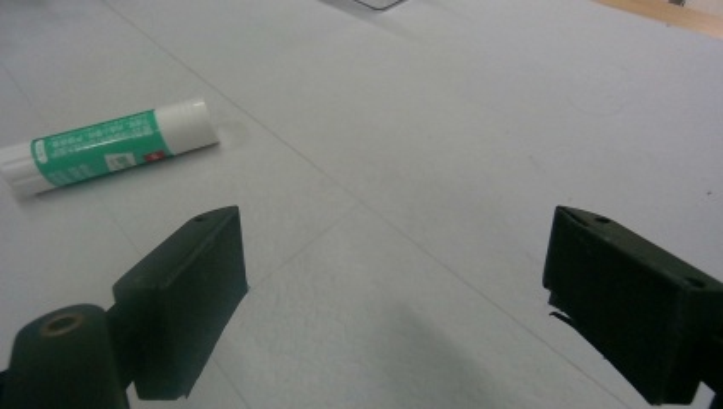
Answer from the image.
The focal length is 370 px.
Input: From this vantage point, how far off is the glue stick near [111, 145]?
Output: About 18.2cm.
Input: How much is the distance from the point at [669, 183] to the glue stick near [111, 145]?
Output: About 28.4cm.
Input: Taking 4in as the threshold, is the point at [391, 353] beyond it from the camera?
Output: Yep.
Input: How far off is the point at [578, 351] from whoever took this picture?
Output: About 14.0cm.
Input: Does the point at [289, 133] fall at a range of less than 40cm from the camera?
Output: Yep.
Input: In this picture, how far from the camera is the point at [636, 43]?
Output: About 27.3cm.
